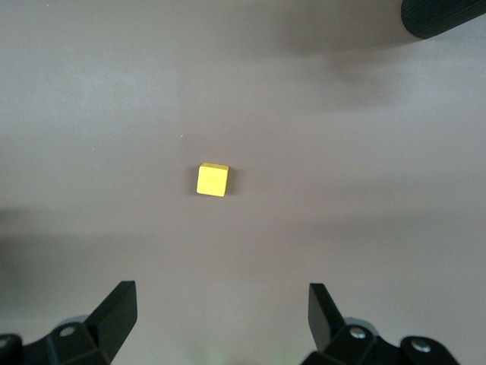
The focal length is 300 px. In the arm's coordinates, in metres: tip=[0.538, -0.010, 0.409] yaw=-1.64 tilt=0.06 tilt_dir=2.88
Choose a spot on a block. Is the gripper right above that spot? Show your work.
Block: pixel (213, 175)
Going straight down, the gripper lands at: (239, 177)
Offset right in the image: about -0.045 m
Offset up in the image: about 0.012 m
Image right, in the arm's axes = (cos(yaw), sin(yaw)) = (cos(-1.64), sin(-1.64)) = (-0.069, -0.998)
Image up, in the arm's axes = (-sin(yaw), cos(yaw)) = (0.998, -0.069)
Move = offset right * image right + offset up * image up = -0.045 * (-0.069, -0.998) + 0.012 * (0.998, -0.069) = (0.015, 0.044) m
Goal = tip + move = (0.538, -0.010) + (0.015, 0.044) = (0.553, 0.034) m
Distance to move = sqrt(0.015^2 + 0.044^2) = 0.046 m
Lined up (within 0.02 m)? 0.046 >= 0.02, so no
